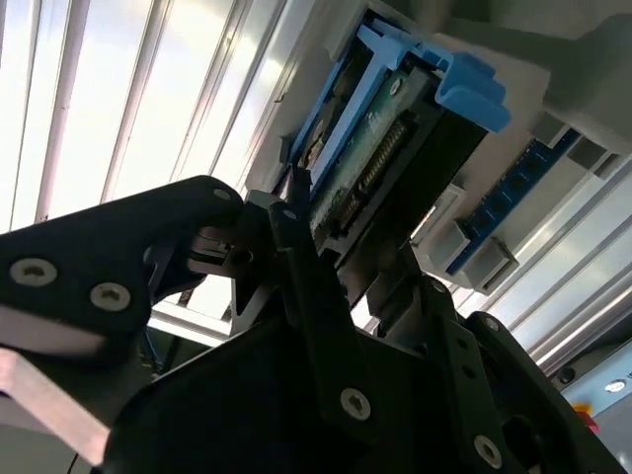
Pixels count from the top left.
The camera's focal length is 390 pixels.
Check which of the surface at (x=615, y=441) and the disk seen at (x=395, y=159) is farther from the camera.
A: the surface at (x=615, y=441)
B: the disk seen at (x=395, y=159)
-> A
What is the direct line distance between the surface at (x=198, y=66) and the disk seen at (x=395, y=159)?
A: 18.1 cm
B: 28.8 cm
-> A
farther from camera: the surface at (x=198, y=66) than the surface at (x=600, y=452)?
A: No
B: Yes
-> B
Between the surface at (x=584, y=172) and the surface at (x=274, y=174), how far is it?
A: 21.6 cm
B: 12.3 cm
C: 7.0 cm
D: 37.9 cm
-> A
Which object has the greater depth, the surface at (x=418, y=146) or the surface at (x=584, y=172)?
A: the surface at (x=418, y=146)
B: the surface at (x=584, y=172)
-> B
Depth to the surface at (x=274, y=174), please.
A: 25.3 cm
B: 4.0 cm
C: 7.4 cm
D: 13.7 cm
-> A
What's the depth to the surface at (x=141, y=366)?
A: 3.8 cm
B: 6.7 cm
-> B
